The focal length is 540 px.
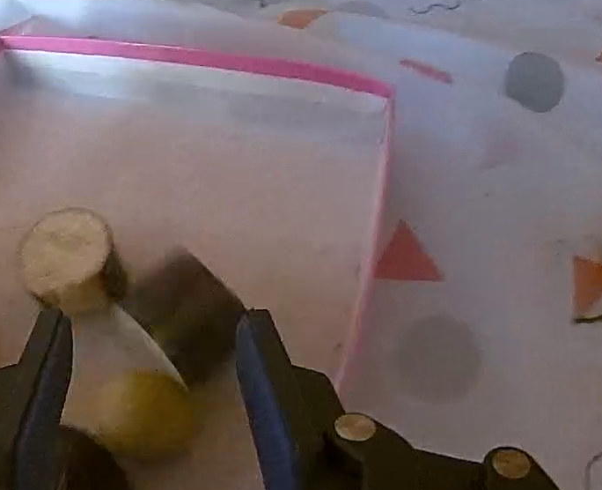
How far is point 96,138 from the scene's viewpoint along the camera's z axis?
213 millimetres

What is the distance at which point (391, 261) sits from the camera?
19.3 cm

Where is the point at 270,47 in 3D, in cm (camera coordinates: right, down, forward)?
(-1.1, -8.6, 22.8)

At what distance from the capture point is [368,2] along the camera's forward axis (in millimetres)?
276

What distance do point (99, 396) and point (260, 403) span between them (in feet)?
0.225

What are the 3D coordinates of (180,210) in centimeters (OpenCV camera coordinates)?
(-4.4, -1.3, 19.5)

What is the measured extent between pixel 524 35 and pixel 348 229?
165 mm

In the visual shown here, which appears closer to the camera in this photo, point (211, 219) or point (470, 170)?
point (211, 219)

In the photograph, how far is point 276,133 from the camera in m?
0.215

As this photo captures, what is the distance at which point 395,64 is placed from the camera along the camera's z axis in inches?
9.10

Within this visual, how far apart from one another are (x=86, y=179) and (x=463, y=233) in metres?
0.149

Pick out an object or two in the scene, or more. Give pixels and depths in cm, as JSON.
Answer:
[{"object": "counter", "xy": [561, 164], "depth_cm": 22.2}]

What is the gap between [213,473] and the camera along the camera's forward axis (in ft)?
0.483

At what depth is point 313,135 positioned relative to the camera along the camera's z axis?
21.4 cm

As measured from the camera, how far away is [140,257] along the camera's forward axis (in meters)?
0.184

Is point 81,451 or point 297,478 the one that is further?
point 81,451

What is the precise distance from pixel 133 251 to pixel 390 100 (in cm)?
10.7
